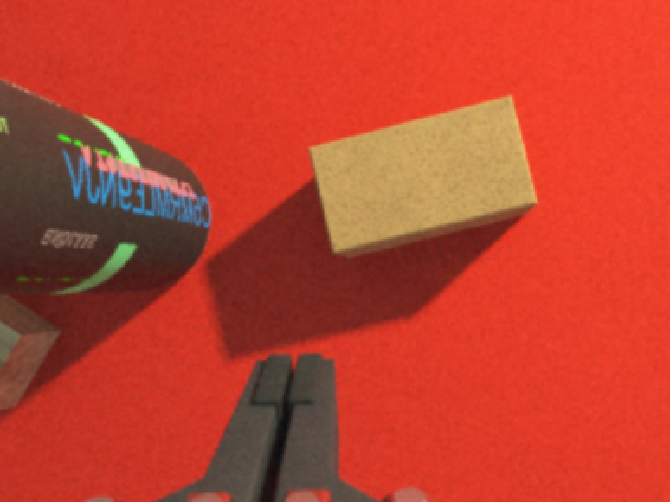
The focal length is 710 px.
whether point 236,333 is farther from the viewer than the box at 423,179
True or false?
True

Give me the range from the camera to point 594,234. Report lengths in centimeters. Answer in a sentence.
Point 594,234 appears at a camera distance of 25.0 cm.

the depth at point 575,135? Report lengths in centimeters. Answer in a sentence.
From the viewpoint of this photo, point 575,135 is 25.3 cm away.

